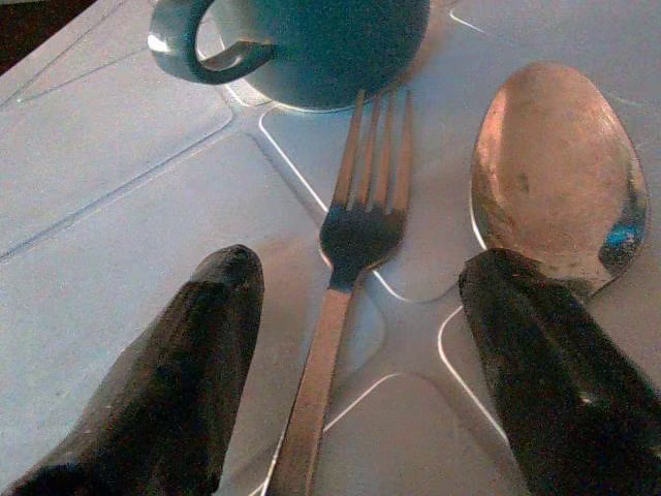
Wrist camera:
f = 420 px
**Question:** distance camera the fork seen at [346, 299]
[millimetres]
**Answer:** 102 millimetres.

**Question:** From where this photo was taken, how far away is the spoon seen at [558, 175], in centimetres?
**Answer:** 10.3 centimetres.

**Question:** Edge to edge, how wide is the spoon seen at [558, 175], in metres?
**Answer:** 0.045 metres.

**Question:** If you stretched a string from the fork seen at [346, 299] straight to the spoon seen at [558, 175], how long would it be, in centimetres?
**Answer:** 6.1 centimetres.

